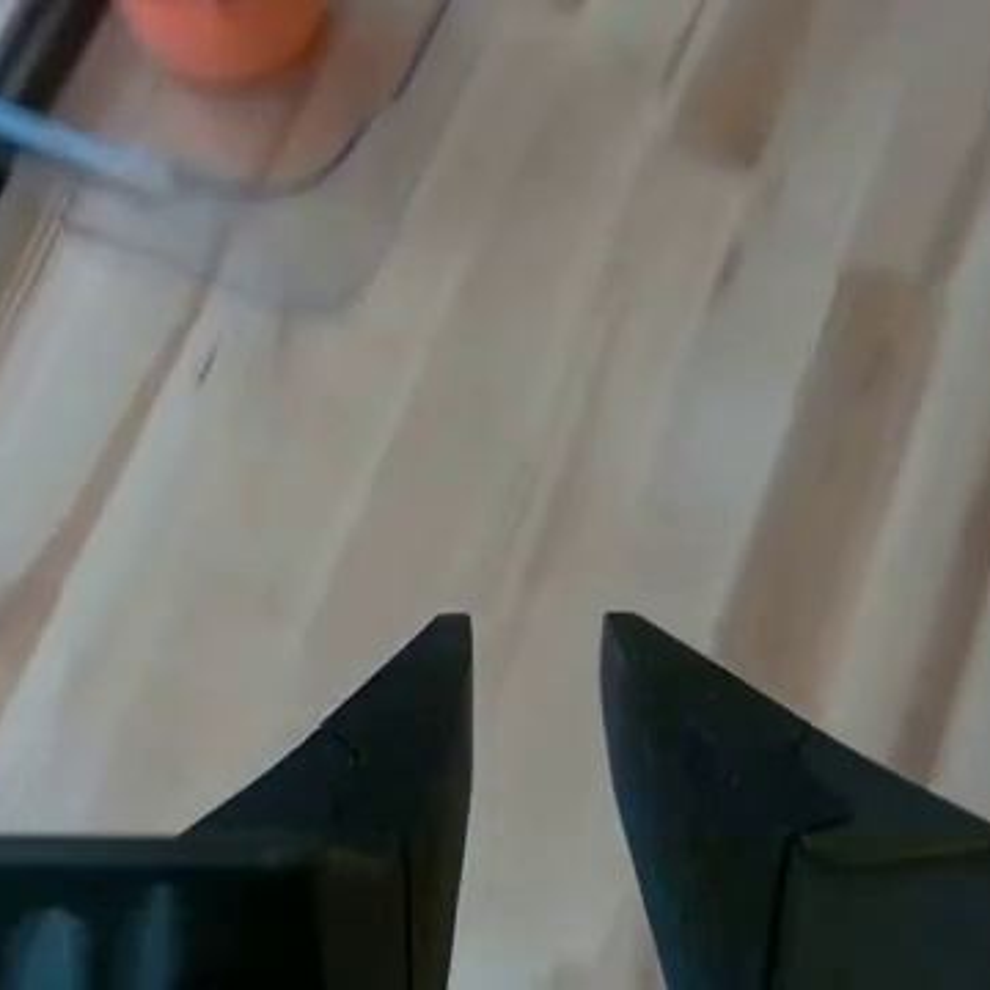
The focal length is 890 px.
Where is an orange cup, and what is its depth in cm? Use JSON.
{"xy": [229, 42], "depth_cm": 33.7}
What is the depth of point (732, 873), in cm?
6.8
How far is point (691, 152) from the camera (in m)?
0.356
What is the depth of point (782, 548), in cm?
32.5
